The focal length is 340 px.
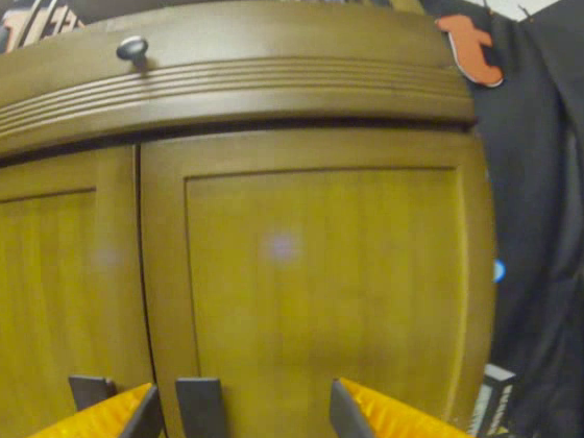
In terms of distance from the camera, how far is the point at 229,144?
8.79 inches

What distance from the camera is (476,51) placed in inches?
29.00

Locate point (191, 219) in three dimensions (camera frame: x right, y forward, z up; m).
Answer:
(-0.066, 0.215, 0.000)

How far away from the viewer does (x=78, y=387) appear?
0.162 meters

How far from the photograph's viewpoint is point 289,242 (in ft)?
0.722

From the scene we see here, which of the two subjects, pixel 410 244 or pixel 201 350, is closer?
pixel 201 350

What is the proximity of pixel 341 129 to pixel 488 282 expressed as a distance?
0.179 m

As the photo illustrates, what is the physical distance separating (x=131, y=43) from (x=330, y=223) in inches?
8.55

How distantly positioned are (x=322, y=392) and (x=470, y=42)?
3.365 ft

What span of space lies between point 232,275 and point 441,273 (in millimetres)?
154

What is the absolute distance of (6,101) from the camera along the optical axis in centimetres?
20.3

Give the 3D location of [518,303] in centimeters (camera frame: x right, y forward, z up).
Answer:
(55.9, 65.5, -21.0)

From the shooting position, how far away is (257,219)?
0.719ft

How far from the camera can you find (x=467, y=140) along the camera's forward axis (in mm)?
246

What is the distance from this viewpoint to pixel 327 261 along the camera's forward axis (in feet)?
0.729

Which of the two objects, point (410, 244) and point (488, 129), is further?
point (488, 129)

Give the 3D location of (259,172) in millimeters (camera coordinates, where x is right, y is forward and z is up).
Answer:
(-22, 223, 36)

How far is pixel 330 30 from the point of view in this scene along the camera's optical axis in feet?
0.818

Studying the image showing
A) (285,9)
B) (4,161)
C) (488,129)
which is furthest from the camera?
(488,129)

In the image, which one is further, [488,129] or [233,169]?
[488,129]

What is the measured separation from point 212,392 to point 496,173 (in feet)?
2.518

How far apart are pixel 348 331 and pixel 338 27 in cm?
28.1

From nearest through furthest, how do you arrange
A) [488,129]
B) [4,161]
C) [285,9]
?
[4,161] → [285,9] → [488,129]
